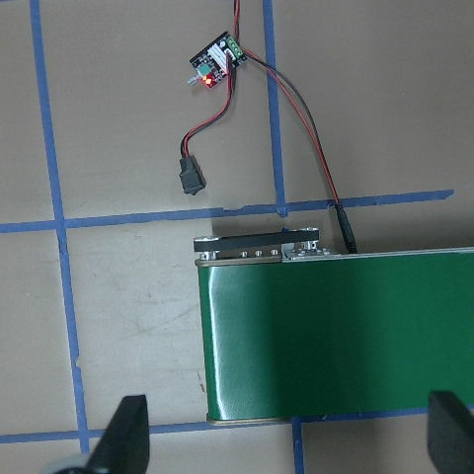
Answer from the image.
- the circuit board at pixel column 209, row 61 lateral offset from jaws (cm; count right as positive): -5.5
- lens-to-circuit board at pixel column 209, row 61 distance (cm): 47.3
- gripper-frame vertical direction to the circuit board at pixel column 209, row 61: up
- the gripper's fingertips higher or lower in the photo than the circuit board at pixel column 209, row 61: lower
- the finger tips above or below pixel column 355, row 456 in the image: above
